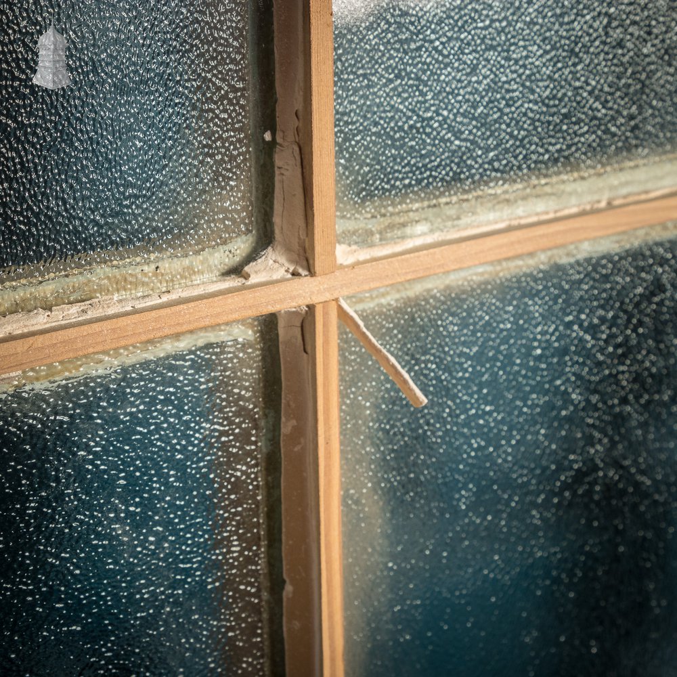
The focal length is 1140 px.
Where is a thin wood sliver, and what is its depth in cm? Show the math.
Location: (381, 355)
Endpoints: (338, 300), (423, 404)
Size in pixels = √((423 − 338)² + (404 − 300)²) = 134 px
True size ≈ 6.0 cm
Distance = focal length × true size ÷ size in pixels = 1140 × 6.0 ÷ 134 = 51.0 cm
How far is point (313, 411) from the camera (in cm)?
50.4
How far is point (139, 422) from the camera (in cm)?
47.8
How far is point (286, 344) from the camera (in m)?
0.500
